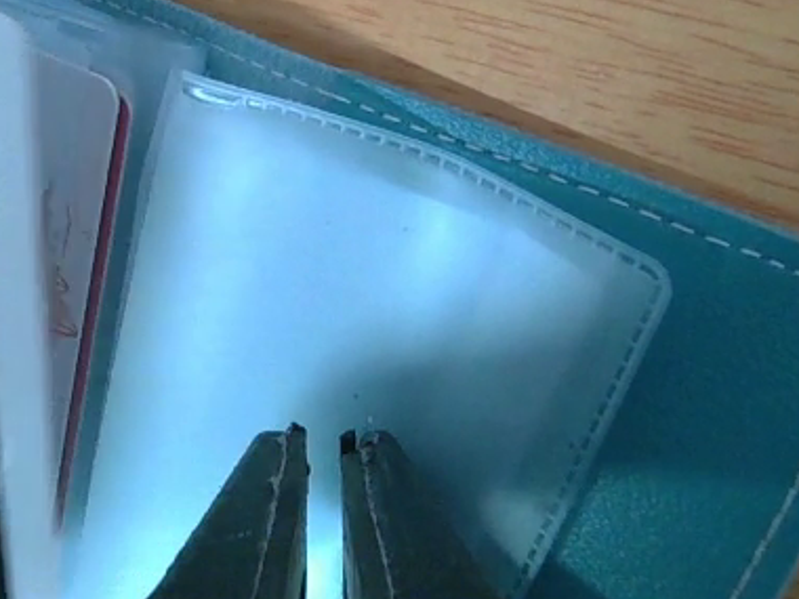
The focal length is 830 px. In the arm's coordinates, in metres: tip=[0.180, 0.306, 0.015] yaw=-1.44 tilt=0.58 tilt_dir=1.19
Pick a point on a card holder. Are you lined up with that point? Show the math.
Card holder: at (785, 341)
Where the gripper would land: (325, 476)
Gap right in the picture: about 0.044 m
Gap up in the picture: about 0.023 m
Picture right, in the arm's axes = (cos(yaw), sin(yaw)) = (cos(-1.44), sin(-1.44)) = (0.130, -0.991)
Picture up, in the arm's axes = (-sin(yaw), cos(yaw)) = (0.991, 0.130)
Move = gap right * picture right + gap up * picture up = 0.044 * (0.130, -0.991) + 0.023 * (0.991, 0.130) = (0.029, -0.041) m
Goal = tip + move = (0.180, 0.306) + (0.029, -0.041) = (0.209, 0.265) m
Distance to move = sqrt(0.029^2 + (-0.041)^2) = 0.050 m
Lined up (within 0.02 m)? 0.050 >= 0.02, so no
